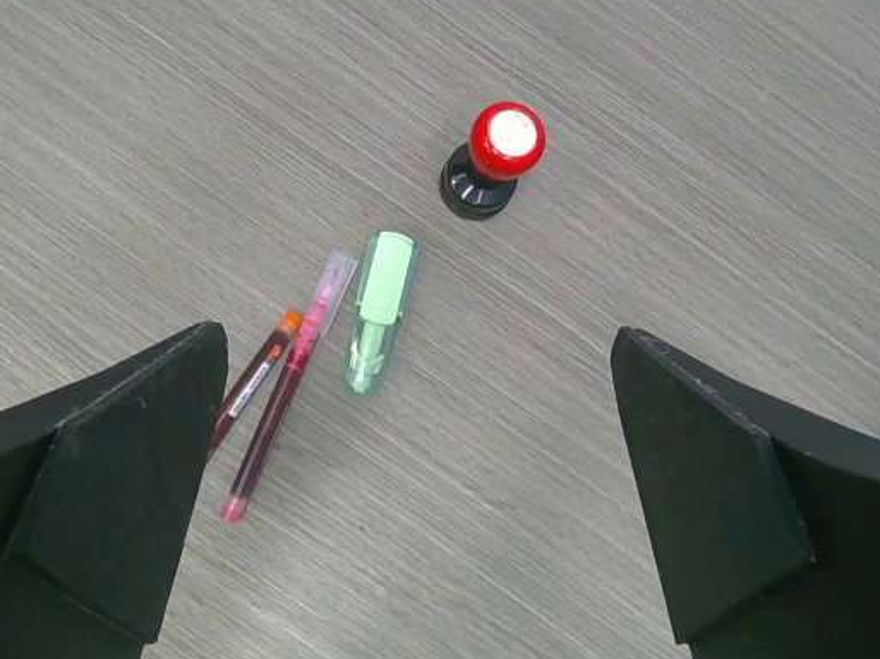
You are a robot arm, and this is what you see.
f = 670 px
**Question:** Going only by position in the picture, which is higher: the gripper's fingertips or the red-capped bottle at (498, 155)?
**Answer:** the red-capped bottle at (498, 155)

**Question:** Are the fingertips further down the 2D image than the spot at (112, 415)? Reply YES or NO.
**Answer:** NO

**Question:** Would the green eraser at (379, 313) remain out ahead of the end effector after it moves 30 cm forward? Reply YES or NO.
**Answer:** NO

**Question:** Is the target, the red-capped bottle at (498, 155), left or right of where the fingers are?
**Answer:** right

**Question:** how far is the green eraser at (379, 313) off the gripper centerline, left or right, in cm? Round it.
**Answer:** 2 cm left

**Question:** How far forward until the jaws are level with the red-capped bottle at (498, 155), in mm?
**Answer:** about 152 mm

